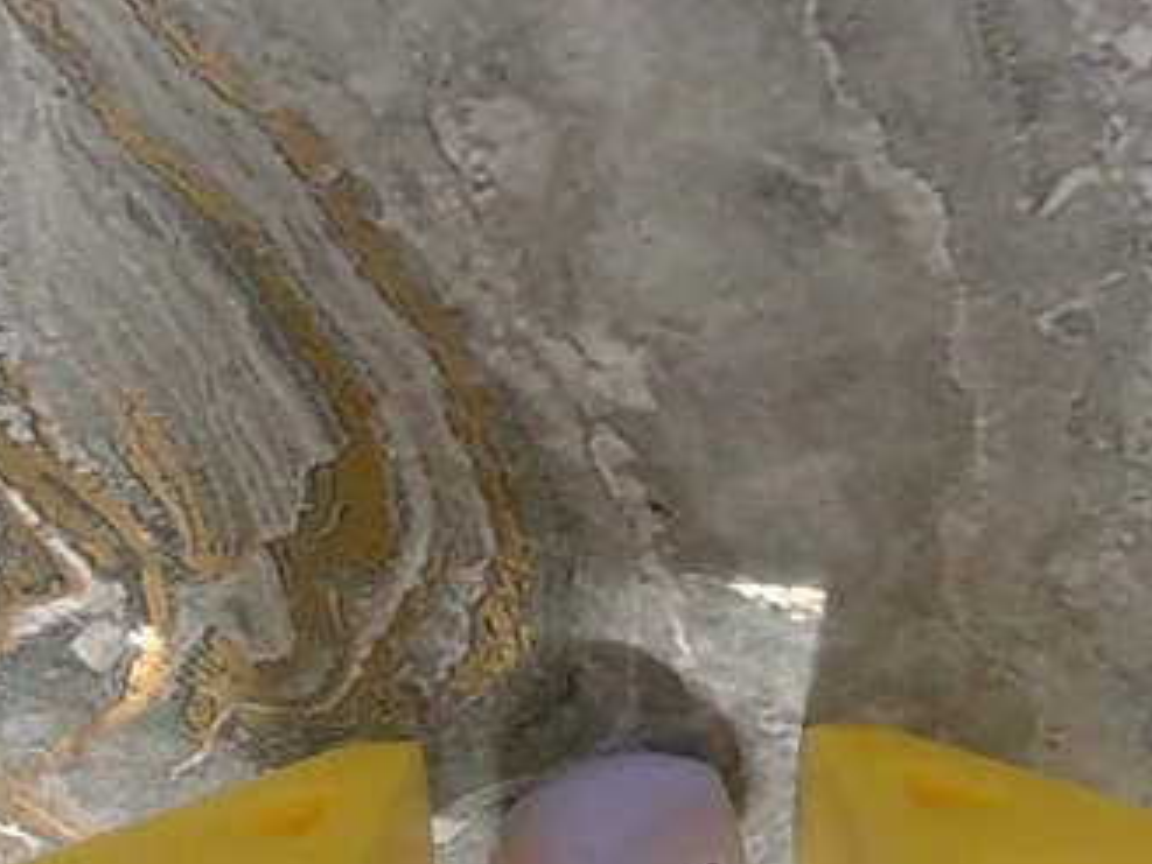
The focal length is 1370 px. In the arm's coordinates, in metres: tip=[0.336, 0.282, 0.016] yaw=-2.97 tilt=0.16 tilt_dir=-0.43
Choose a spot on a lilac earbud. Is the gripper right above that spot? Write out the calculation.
Lilac earbud: pixel (621, 862)
Where the gripper would land: (615, 795)
Offset right in the picture: about 0.001 m
Offset up in the picture: about -0.001 m
Picture right, in the arm's axes = (cos(yaw), sin(yaw)) = (cos(-2.97), sin(-2.97)) = (-0.985, -0.171)
Picture up, in the arm's axes = (-sin(yaw), cos(yaw)) = (0.171, -0.985)
Move = offset right * picture right + offset up * picture up = 0.001 * (-0.985, -0.171) + (-0.001) * (0.171, -0.985) = (-0.001, 0.001) m
New position = tip + move = (0.336, 0.282) + (-0.001, 0.001) = (0.335, 0.283) m
Distance to move = sqrt((-0.001)^2 + 0.001^2) = 0.001 m
Lined up (within 0.02 m)? 0.001 < 0.02, so yes
